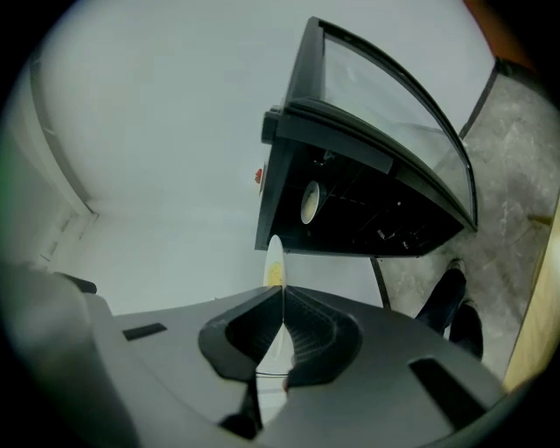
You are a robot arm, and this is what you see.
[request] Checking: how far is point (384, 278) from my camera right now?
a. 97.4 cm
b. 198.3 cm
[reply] a.
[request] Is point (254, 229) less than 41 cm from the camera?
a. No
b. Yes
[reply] a.
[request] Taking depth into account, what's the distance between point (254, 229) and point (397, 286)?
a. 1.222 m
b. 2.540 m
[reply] a.
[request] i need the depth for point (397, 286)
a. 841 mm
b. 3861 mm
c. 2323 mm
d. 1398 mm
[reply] a.
